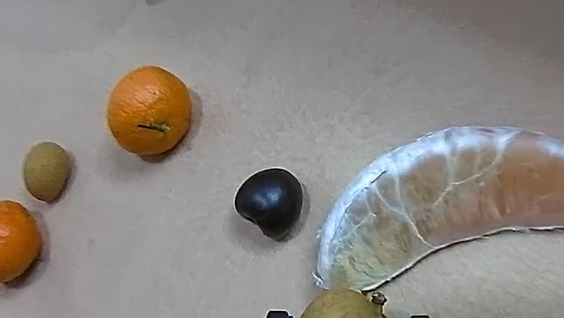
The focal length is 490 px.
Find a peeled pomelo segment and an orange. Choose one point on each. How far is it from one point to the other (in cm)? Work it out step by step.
Peeled pomelo segment: pixel (454, 186), depth: about 15.2 cm
Orange: pixel (148, 105), depth: about 17.6 cm
Offset in the image plane: about 11.6 cm
Depth offset = 17.6 - 15.2 = 2.4 cm
Total distance = sqrt(offset in the image plane^2 + depth offset^2) = sqrt(11.6^2 + 2.4^2) = 11.8 cm
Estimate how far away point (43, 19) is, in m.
0.252
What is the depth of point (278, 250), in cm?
17.7
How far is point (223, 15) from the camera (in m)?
0.215
